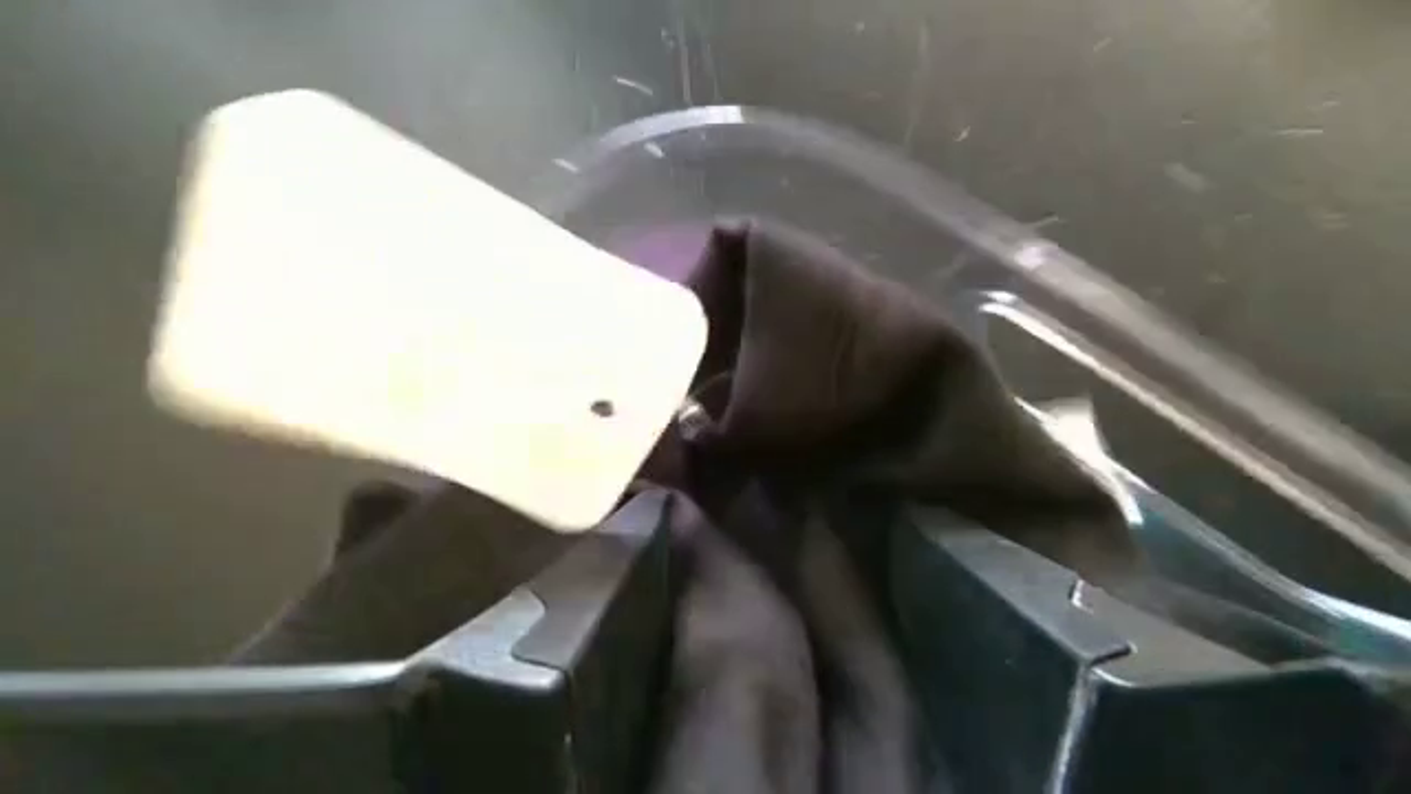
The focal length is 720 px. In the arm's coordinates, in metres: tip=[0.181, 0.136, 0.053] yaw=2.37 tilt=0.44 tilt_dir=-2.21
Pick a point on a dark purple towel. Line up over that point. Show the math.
Dark purple towel: pixel (849, 378)
Where the gripper would land: (782, 520)
Gap right in the picture ≈ 0.010 m
Gap up in the picture ≈ 0.021 m
Picture right, in the arm's axes = (cos(yaw), sin(yaw)) = (cos(2.37), sin(2.37)) = (-0.717, 0.697)
Picture up, in the arm's axes = (-sin(yaw), cos(yaw)) = (-0.697, -0.717)
Move = gap right × picture right + gap up × picture up = 0.010 × (-0.717, 0.697) + 0.021 × (-0.697, -0.717) = (-0.022, -0.008) m
Target = tip + move = (0.181, 0.136) + (-0.022, -0.008) = (0.159, 0.128) m
Distance to move = √((-0.022)² + (-0.008)²) = 0.023 m
Lined up already (within 0.02 m)? 0.023 ≥ 0.02, so no
